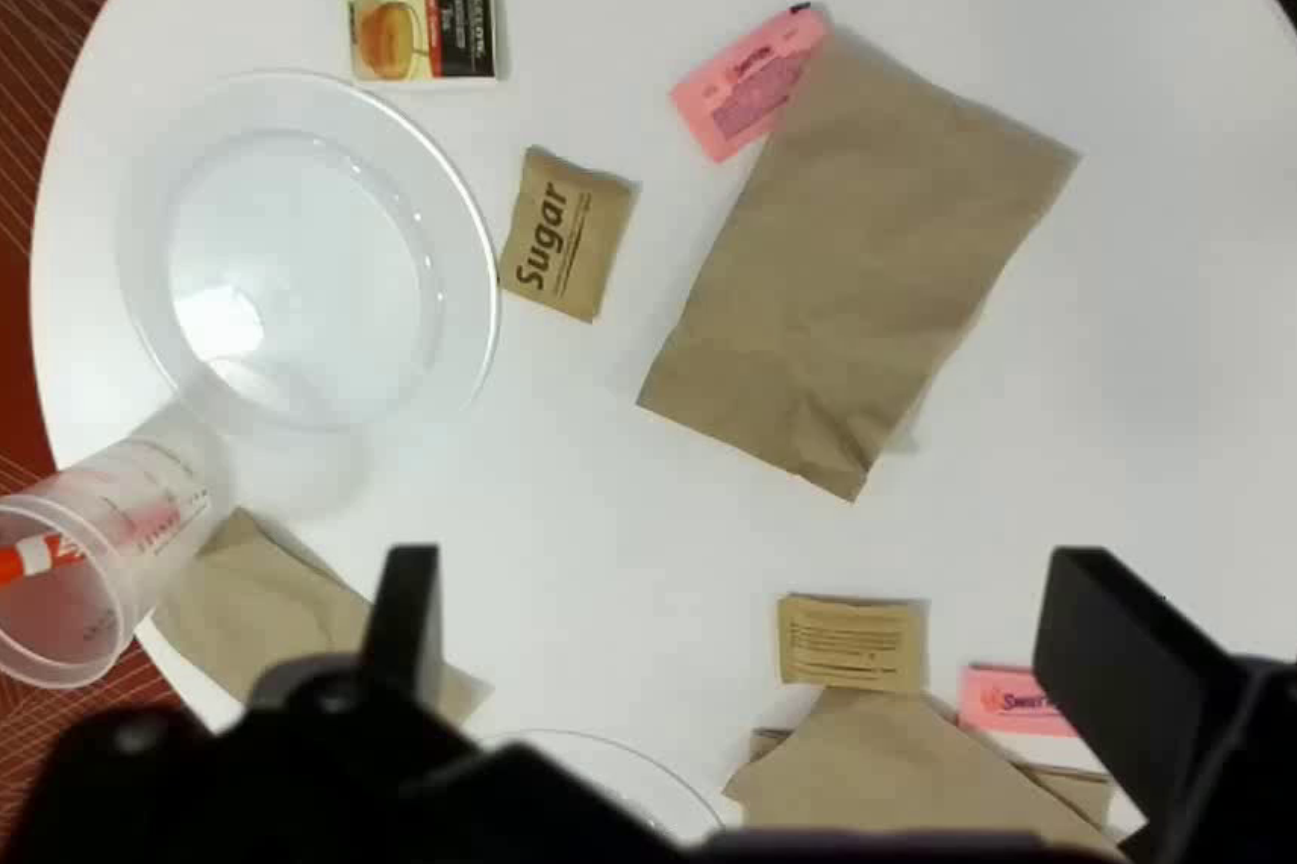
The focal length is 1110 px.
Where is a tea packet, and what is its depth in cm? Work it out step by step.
Pixel: (418, 12)
Opposite edges: (344, 12), (497, 12)
Apparent size = 497 − 344 = 153 px
Real size ≈ 6.4 cm
Depth = focal length × real size ÷ apparent size = 1110 × 6.4 ÷ 153 = 46.4 cm
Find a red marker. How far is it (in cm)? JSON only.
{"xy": [5, 563], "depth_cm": 50.3}
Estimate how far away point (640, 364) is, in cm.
49.2
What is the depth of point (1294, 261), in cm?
41.5
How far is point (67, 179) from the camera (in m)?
0.52
